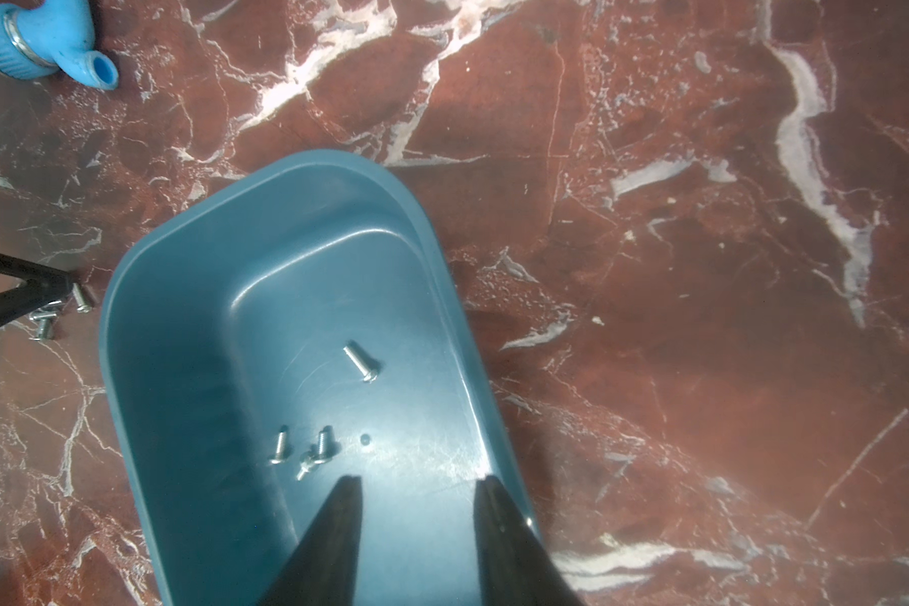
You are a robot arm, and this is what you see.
[INFO] the small silvery screw at (365, 367) horizontal side vs hand: left
[INFO] left or right from the gripper to the blue pipe fitting at (32, 43): left
[INFO] the blue pipe fitting at (32, 43) height off gripper centerline, wrist view (cm; use signs: + is down): -12.8
[INFO] jaw tips to the blue pipe fitting at (32, 43) forward along the gripper's axis (cm): 20.2
